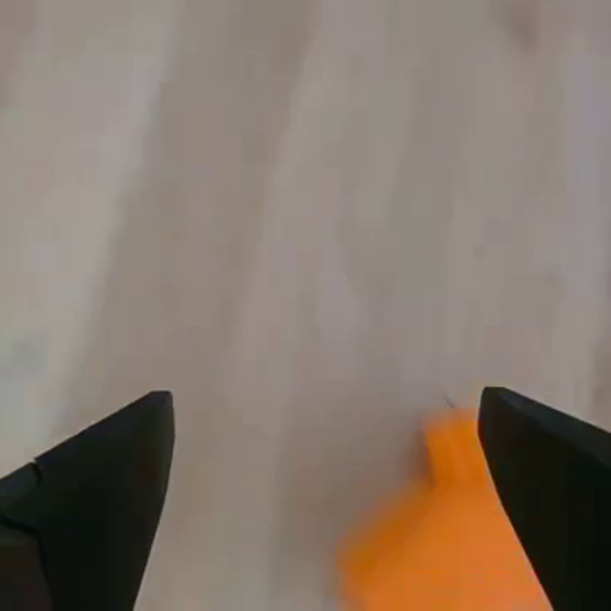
(1) If the end effector should aim straight at the brick seen at column 430, row 535, what in-plane move is needed?
Solution: 4.2 cm to the right, then 7.8 cm down
(2) The brick seen at column 430, row 535 — how far ahead of the fingertips along the approach axis?
Solution: 5.0 cm
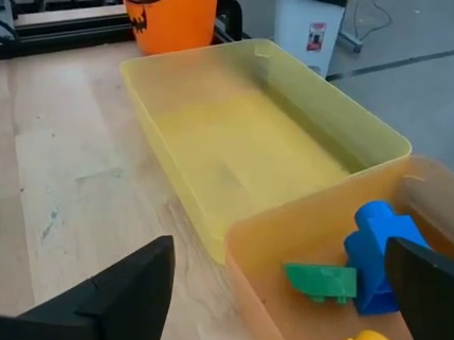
(3) The bare yellow tray seen at column 259, row 138 — how far ahead of the fingertips along the approach axis?
Solution: 28.9 cm
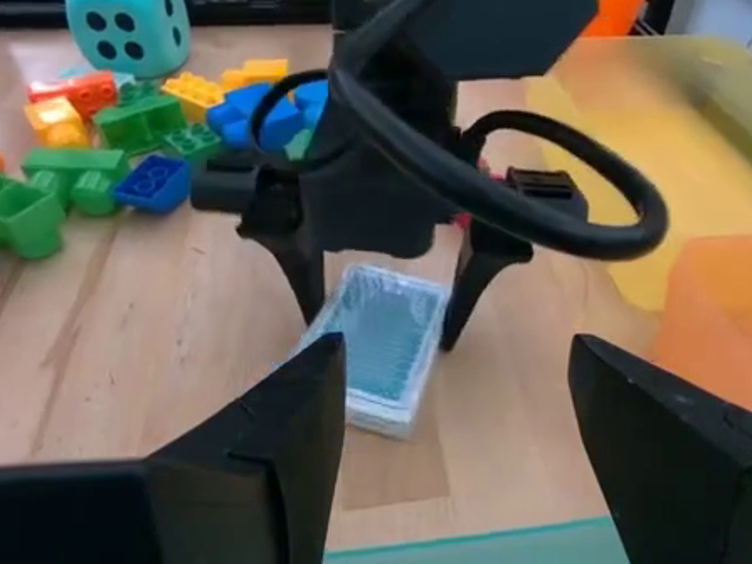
(4) The playing card seen at column 382, row 349 — how far ahead of the fingertips along the approach axis?
Solution: 16.3 cm
